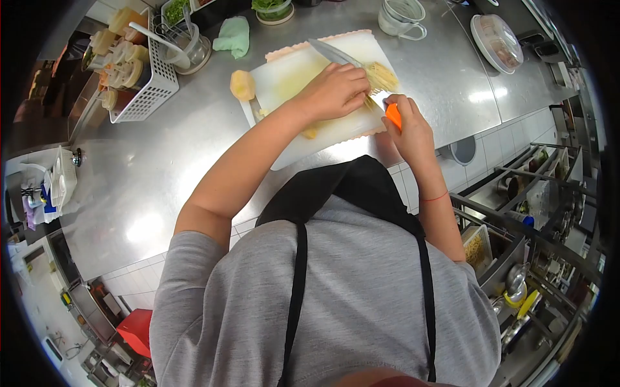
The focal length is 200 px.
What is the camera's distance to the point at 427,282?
14.0 cm

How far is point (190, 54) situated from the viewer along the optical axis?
0.282 m

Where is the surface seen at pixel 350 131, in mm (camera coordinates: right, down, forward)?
(79, -123, 359)

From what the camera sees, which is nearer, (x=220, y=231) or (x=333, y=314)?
(x=333, y=314)

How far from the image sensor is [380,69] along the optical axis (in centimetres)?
31.2

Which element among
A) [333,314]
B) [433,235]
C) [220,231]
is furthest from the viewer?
[433,235]

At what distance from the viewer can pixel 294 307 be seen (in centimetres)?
13.1

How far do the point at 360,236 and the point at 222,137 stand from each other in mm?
334

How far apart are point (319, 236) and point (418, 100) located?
0.372 metres

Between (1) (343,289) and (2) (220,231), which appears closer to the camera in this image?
(1) (343,289)

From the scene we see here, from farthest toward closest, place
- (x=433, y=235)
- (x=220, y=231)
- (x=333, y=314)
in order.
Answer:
(x=433, y=235)
(x=220, y=231)
(x=333, y=314)

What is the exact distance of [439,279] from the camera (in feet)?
0.465

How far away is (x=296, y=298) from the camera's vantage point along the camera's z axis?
0.136 meters

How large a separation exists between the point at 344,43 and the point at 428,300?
449 mm

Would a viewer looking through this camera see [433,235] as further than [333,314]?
Yes

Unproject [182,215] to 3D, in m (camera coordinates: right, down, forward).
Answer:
(-0.158, 0.023, 0.211)

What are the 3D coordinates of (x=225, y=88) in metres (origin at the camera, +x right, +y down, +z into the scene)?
(-0.177, -0.230, 0.349)

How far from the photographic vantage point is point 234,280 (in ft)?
0.454

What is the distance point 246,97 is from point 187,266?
11.39 inches

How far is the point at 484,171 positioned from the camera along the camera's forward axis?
1209 mm

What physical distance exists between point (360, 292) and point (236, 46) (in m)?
0.458

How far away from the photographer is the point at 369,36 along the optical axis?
31.2 centimetres

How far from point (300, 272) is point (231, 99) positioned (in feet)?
1.202
